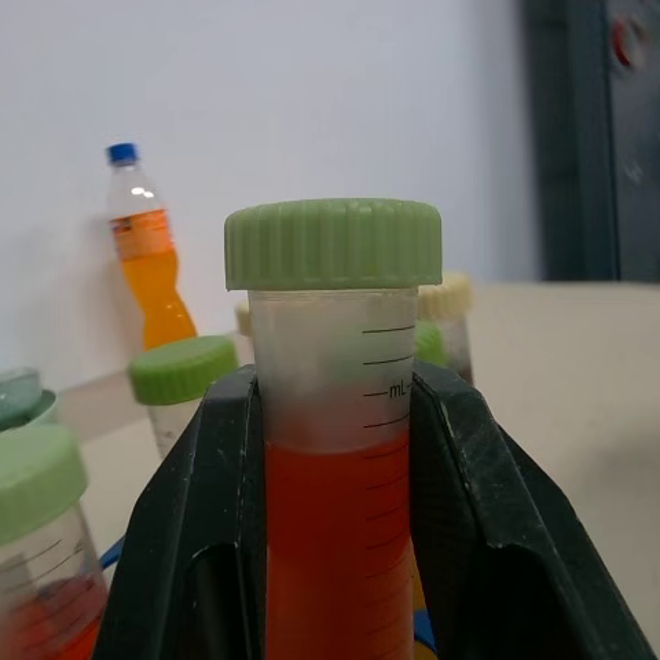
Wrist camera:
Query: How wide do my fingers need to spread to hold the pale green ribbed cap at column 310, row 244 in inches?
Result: 0.5
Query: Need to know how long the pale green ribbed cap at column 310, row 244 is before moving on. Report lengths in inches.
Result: 1.3
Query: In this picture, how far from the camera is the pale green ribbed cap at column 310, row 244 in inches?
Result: 2.9
